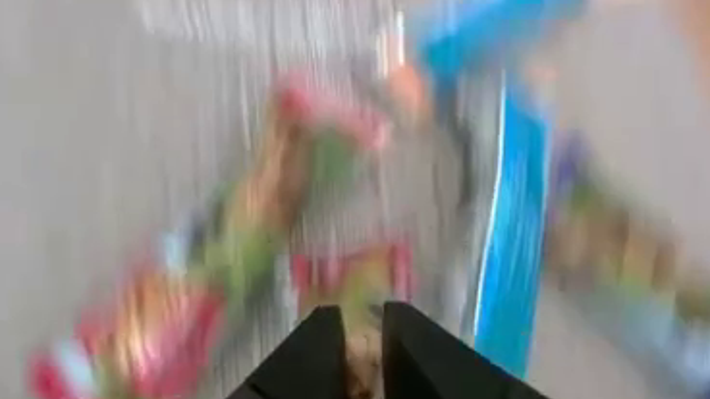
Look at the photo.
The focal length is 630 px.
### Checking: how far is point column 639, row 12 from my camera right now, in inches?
13.2 in.

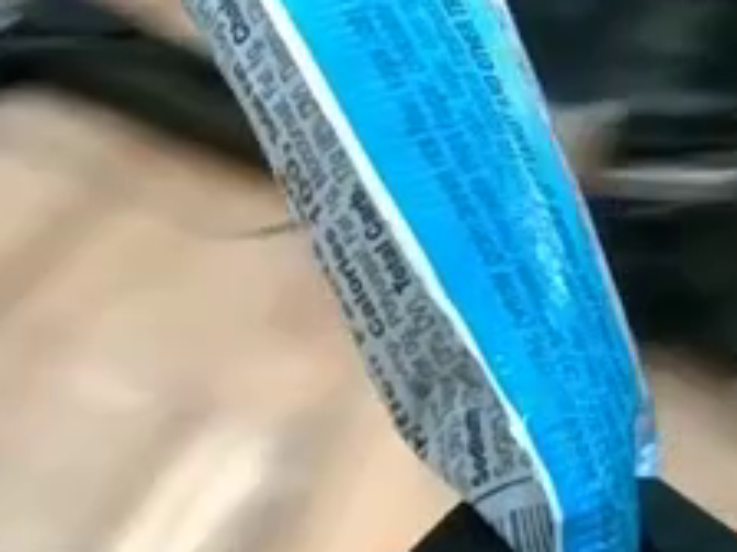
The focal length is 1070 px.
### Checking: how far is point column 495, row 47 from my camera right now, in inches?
4.0 in.

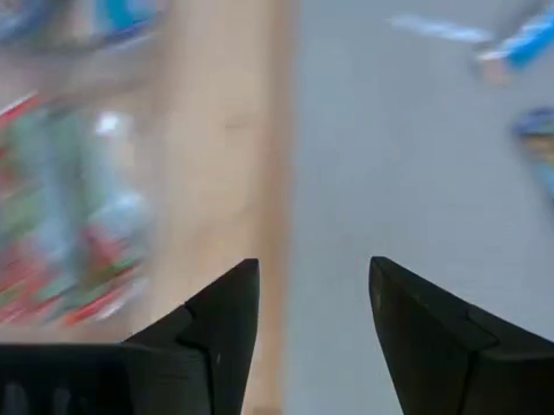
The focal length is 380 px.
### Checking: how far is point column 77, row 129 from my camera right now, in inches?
11.0 in.

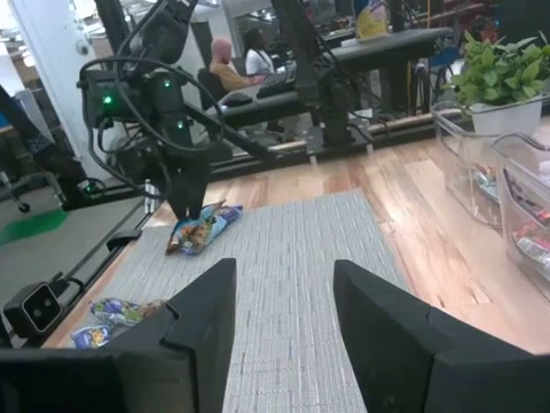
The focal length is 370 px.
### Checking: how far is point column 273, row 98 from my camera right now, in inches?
46.8 in.

